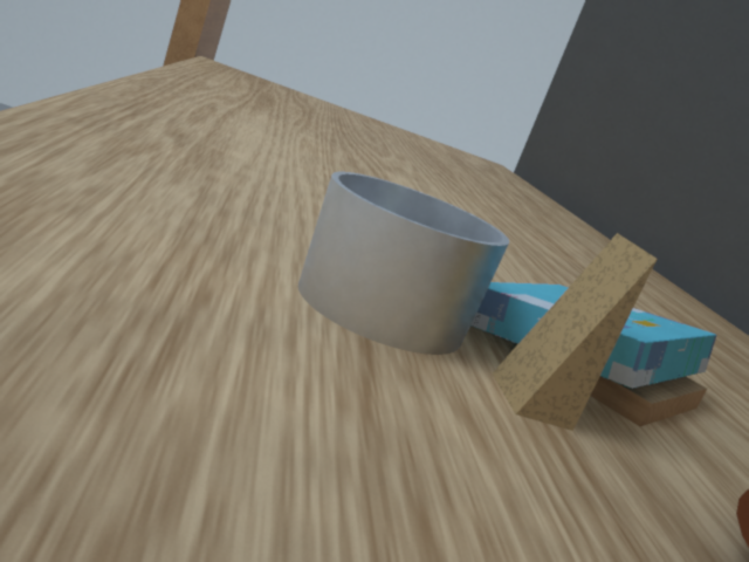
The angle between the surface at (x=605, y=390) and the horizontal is 90°.
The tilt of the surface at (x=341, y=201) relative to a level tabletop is 89°.
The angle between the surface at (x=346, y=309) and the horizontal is 88°.
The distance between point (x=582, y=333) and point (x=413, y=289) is 8.9 centimeters.
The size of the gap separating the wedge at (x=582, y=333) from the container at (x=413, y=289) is 2.6 centimeters.
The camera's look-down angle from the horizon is 16°.
